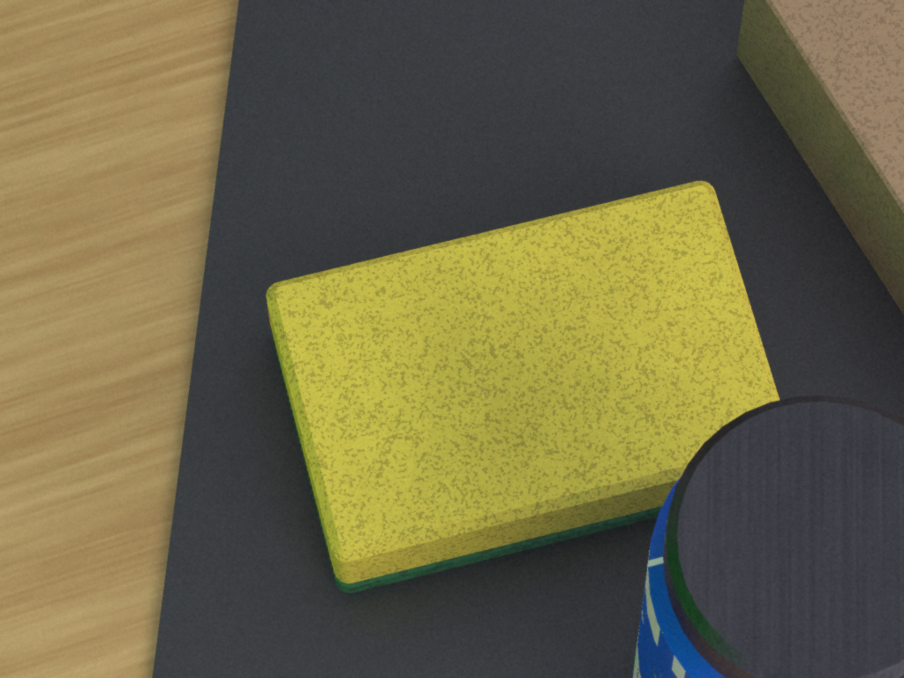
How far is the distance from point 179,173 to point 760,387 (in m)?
0.144

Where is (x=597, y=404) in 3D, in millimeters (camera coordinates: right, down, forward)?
(31, 14, 788)

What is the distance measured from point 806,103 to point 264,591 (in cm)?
15.9

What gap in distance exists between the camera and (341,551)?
2.551ft

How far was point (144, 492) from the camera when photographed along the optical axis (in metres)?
0.811

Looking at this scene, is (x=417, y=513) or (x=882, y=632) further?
(x=417, y=513)

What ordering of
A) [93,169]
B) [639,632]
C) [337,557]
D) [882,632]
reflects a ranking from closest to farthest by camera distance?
1. [882,632]
2. [639,632]
3. [337,557]
4. [93,169]

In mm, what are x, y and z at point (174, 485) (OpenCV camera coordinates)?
(-61, 32, 812)

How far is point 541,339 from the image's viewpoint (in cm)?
79.4

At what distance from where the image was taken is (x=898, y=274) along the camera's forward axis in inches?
31.91

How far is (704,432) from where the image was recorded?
0.786 meters

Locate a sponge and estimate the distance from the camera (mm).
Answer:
[516,381], 790 mm

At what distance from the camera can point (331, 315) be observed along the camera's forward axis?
2.613 ft

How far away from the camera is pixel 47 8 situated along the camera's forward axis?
0.854 m

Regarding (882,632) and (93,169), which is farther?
(93,169)

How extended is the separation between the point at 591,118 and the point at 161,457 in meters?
0.125

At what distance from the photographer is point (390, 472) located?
30.84 inches

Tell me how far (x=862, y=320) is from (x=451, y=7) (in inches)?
4.71
